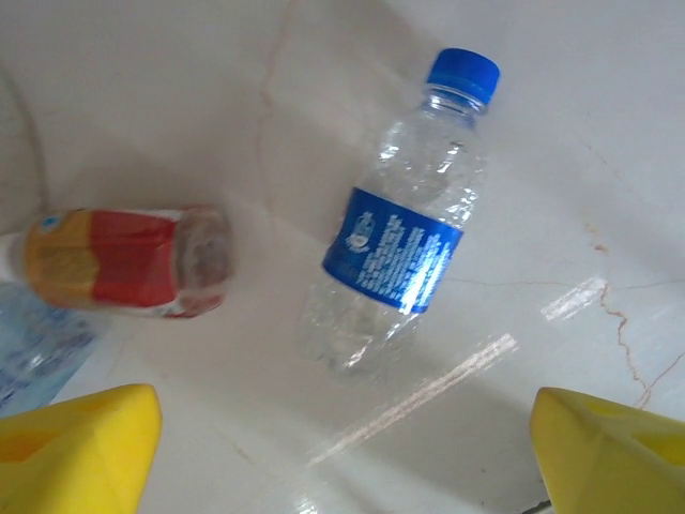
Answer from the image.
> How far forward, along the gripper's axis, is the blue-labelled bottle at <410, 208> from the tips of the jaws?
0.100 m
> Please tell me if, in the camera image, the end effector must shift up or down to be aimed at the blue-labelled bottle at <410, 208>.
up
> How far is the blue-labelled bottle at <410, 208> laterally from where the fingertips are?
0.027 m right
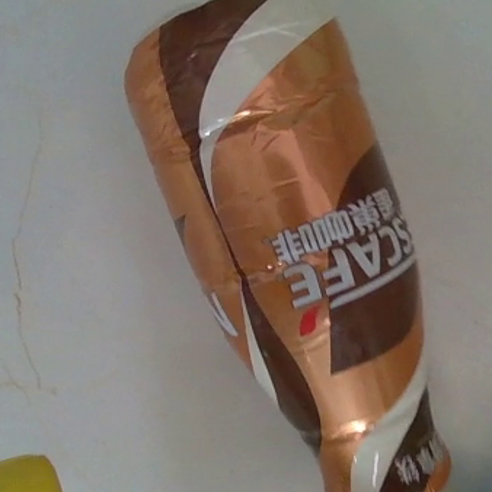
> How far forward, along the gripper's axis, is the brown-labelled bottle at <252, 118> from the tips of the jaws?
0.058 m
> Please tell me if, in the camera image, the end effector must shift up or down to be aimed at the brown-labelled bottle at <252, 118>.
up
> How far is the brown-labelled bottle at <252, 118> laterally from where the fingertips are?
0.014 m left
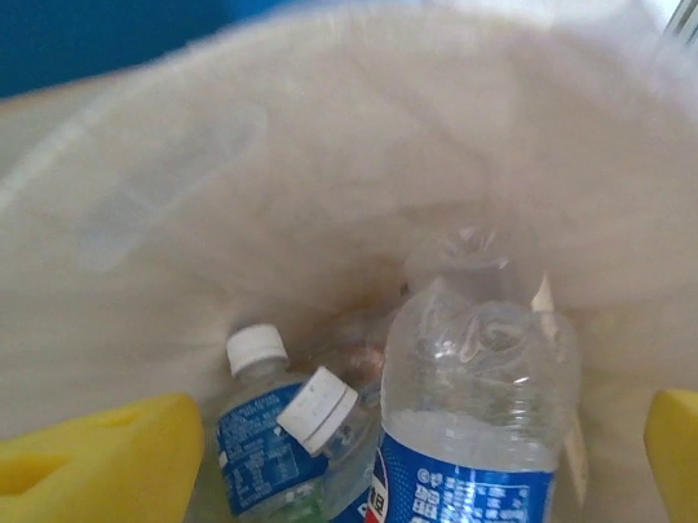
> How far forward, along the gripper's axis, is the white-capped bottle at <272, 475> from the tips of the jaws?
0.091 m
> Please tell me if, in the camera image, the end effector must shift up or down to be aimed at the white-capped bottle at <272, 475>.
down
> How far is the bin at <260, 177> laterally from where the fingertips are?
0.071 m left
